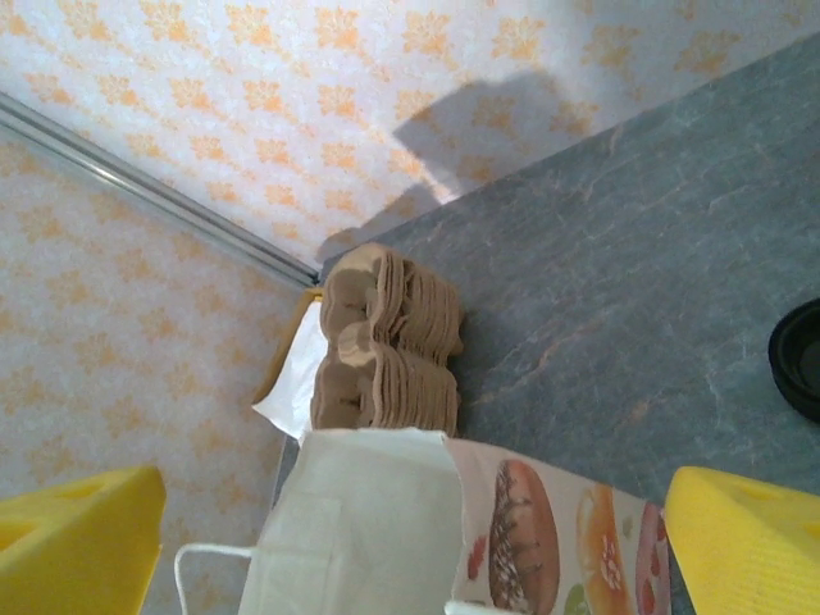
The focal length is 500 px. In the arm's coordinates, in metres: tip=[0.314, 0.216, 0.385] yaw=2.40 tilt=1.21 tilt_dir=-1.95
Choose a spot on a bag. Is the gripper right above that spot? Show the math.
Bag: pixel (405, 522)
Where the gripper would land: (816, 604)
Gap right in the image ≈ -0.195 m
Gap up in the image ≈ 0.050 m
Image right, in the arm's axes = (cos(yaw), sin(yaw)) = (cos(2.40), sin(2.40)) = (-0.737, 0.675)
Image up, in the arm's axes = (-sin(yaw), cos(yaw)) = (-0.675, -0.737)
Move = gap right × image right + gap up × image up = -0.195 × (-0.737, 0.675) + 0.050 × (-0.675, -0.737) = (0.110, -0.168) m
New position = tip + move = (0.314, 0.216) + (0.110, -0.168) = (0.424, 0.048) m
Length of the move = √(0.110² + (-0.168)²) = 0.201 m
Lined up (within 0.02 m)? 0.201 ≥ 0.02, so no
